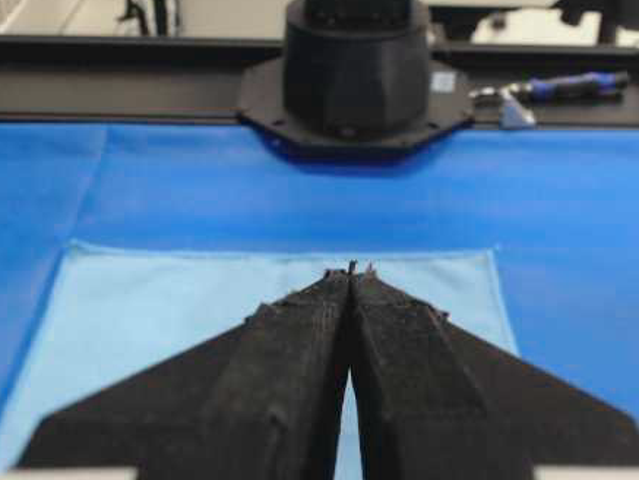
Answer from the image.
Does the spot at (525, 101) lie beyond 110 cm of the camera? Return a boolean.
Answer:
false
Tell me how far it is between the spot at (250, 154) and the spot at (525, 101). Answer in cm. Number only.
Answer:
28.1
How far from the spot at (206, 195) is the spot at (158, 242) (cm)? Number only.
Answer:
7.3
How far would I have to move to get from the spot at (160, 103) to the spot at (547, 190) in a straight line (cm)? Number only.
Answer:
36.8
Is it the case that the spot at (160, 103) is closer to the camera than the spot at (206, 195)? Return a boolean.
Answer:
false
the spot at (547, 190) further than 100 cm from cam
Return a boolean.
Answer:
false
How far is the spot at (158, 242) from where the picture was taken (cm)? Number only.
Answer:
65.8
